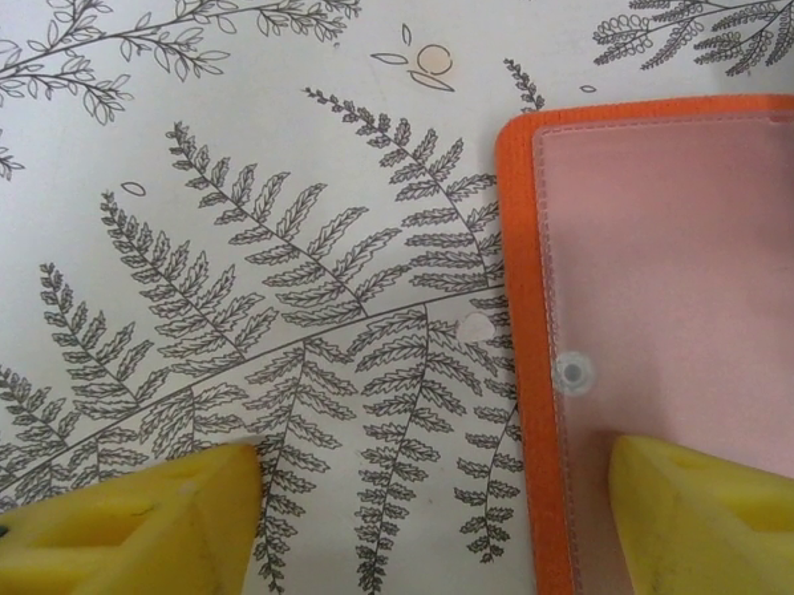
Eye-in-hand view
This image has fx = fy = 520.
Along the gripper's own axes, the card holder located at (672, 229) is offset from the fingertips by 0.047 metres to the right, 0.036 metres up and 0.027 metres forward.
